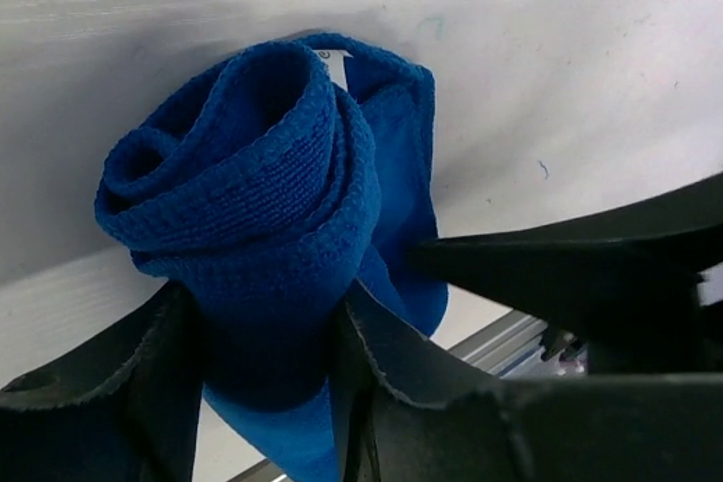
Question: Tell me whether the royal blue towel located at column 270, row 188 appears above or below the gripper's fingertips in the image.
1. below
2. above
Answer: 2

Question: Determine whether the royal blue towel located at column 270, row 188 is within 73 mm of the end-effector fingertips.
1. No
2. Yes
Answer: 2

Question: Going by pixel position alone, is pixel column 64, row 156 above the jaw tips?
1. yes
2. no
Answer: 1

